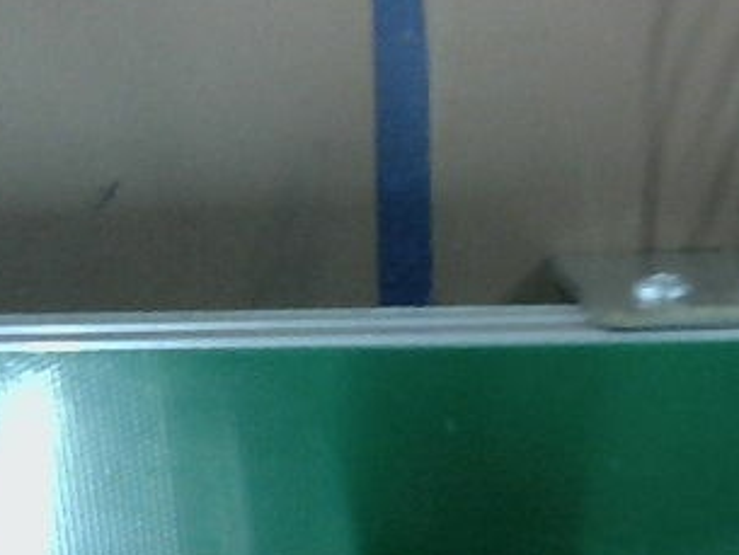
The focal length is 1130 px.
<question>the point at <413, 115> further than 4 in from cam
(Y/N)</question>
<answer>Y.</answer>
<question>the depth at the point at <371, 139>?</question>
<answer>Maybe 0.211 m.</answer>
